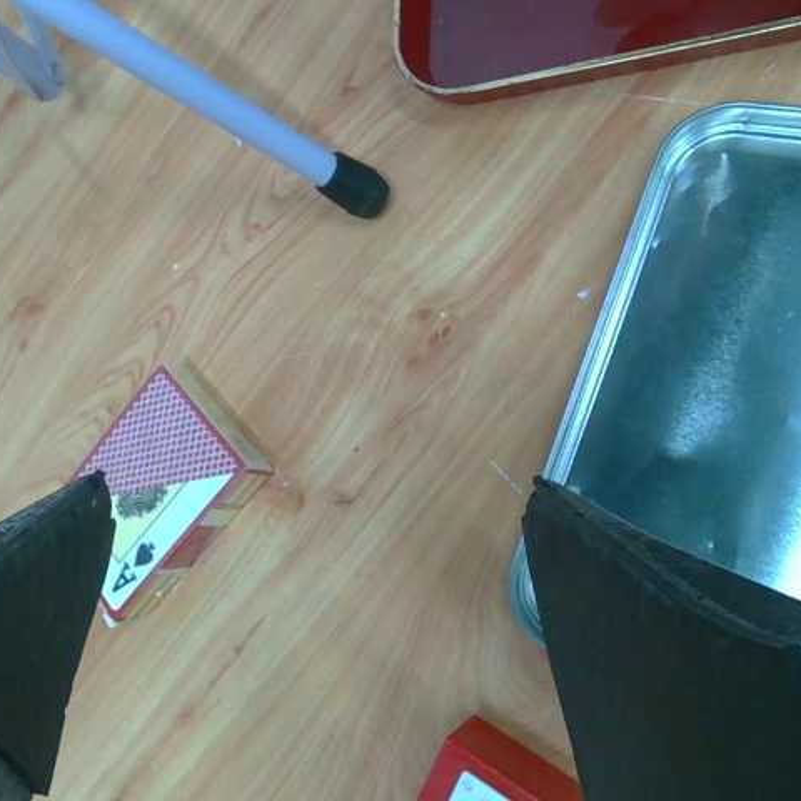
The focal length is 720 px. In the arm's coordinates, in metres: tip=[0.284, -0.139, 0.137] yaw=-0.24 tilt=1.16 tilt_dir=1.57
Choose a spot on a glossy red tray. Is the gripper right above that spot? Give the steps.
Glossy red tray: pixel (479, 49)
Where the gripper would land: (485, 521)
Error right in the picture ≈ 0.008 m
Error up in the picture ≈ 0.181 m
Picture right, in the arm's axes = (cos(yaw), sin(yaw)) = (cos(-0.24), sin(-0.24)) = (0.971, -0.238)
Picture up, in the arm's axes = (-sin(yaw), cos(yaw)) = (0.238, 0.971)
Move = error right · picture right + error up · picture up = 0.008 · (0.971, -0.238) + 0.181 · (0.238, 0.971) = (0.051, 0.174) m
New position = tip + move = (0.284, -0.139) + (0.051, 0.174) = (0.335, 0.035) m
Length of the move = √(0.051² + 0.174²) = 0.181 m
Lined up (within 0.02 m)? 0.181 ≥ 0.02, so no
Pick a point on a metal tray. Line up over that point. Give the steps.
Metal tray: pixel (790, 426)
Where the gripper would land: (485, 521)
Error right in the picture ≈ 0.094 m
Error up in the picture ≈ 0.026 m
Picture right, in the arm's axes = (cos(yaw), sin(yaw)) = (cos(-0.24), sin(-0.24)) = (0.971, -0.238)
Picture up, in the arm's axes = (-sin(yaw), cos(yaw)) = (0.238, 0.971)
Move = error right · picture right + error up · picture up = 0.094 · (0.971, -0.238) + 0.026 · (0.238, 0.971) = (0.097, 0.003) m
New position = tip + move = (0.284, -0.139) + (0.097, 0.003) = (0.381, -0.136) m
Length of the move = √(0.097² + 0.003²) = 0.097 m
Lined up before moving (within 0.02 m)? 0.097 ≥ 0.02, so no
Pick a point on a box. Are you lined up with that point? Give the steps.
Box: pixel (179, 459)
Where the gripper would land: (485, 521)
Error right in the picture ≈ -0.118 m
Error up in the picture ≈ 0.026 m
Picture right, in the arm's axes = (cos(yaw), sin(yaw)) = (cos(-0.24), sin(-0.24)) = (0.971, -0.238)
Picture up, in the arm's axes = (-sin(yaw), cos(yaw)) = (0.238, 0.971)
Move = error right · picture right + error up · picture up = -0.118 · (0.971, -0.238) + 0.026 · (0.238, 0.971) = (-0.108, 0.053) m
New position = tip + move = (0.284, -0.139) + (-0.108, 0.053) = (0.176, -0.086) m
Length of the move = √((-0.108)² + 0.053²) = 0.120 m
Lined up (within 0.02 m)? 0.120 ≥ 0.02, so no
